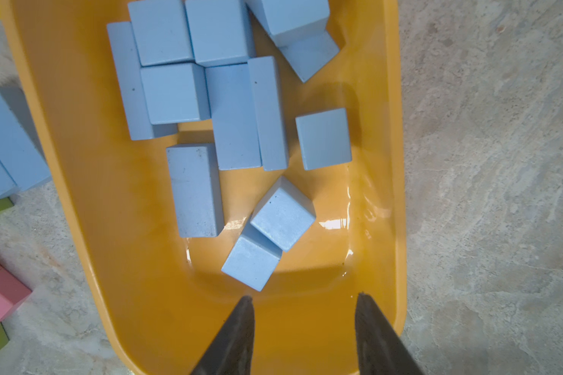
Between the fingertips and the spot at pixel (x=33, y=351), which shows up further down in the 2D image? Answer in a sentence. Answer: The spot at pixel (x=33, y=351) is further down in the 2D image.
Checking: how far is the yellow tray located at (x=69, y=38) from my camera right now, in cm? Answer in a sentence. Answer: Relative to the camera, the yellow tray located at (x=69, y=38) sits at a depth of 13.0 cm.
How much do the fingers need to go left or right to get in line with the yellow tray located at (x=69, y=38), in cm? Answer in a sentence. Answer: Taken left-right from the claw, the yellow tray located at (x=69, y=38) is located 12.1 cm to the left.
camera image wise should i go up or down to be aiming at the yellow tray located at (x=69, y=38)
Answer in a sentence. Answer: To face the yellow tray located at (x=69, y=38) head-on, the arm should shift in its camera frame up.
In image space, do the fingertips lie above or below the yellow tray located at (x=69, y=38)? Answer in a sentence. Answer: The fingertips appear below the yellow tray located at (x=69, y=38) in the 2D image.
